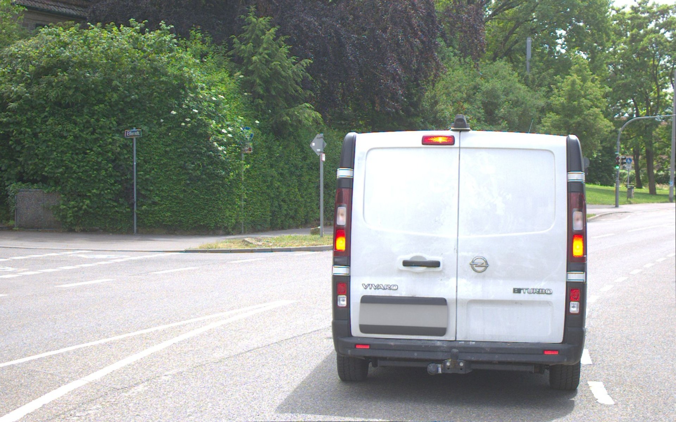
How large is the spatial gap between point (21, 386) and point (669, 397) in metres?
4.85

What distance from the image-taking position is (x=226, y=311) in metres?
14.3

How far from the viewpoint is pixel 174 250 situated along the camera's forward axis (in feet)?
90.9

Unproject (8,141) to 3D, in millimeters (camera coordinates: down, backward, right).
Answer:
(-1776, -32796, -8890)

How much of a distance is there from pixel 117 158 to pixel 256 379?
23403 mm

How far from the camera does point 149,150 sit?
32.5 meters

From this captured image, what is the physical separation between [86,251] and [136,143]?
6.06 m

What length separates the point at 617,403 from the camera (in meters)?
8.78

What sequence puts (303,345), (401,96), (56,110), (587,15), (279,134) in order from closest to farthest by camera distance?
(303,345), (56,110), (279,134), (401,96), (587,15)

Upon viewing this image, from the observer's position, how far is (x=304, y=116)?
3595 cm

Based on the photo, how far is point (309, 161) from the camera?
37.7 m

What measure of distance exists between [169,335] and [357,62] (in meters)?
27.2

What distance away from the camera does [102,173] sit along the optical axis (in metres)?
32.0

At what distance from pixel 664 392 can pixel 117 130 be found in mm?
24473

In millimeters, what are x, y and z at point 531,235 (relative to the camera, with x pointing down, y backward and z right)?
(193, -8212, 1335)

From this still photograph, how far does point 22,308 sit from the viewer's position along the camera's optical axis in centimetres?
1519

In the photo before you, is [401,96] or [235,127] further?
[401,96]

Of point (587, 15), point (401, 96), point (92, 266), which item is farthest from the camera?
point (587, 15)

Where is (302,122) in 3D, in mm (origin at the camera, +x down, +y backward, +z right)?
(-2487, -36011, -985)

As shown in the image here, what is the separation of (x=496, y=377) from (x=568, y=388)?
85cm

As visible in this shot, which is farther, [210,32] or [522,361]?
[210,32]

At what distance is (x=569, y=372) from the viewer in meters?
8.09

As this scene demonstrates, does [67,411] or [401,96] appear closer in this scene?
[67,411]
